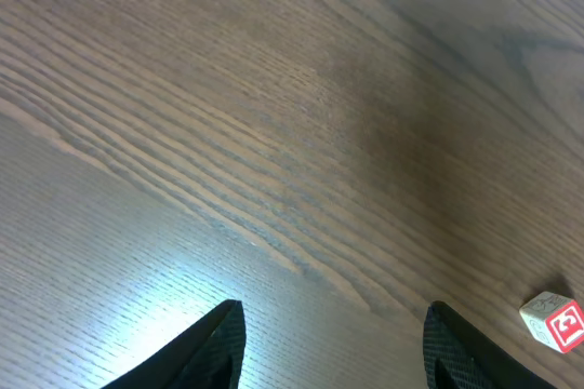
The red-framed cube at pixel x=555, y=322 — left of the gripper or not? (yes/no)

No

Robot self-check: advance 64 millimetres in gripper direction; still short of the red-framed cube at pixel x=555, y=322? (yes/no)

Yes

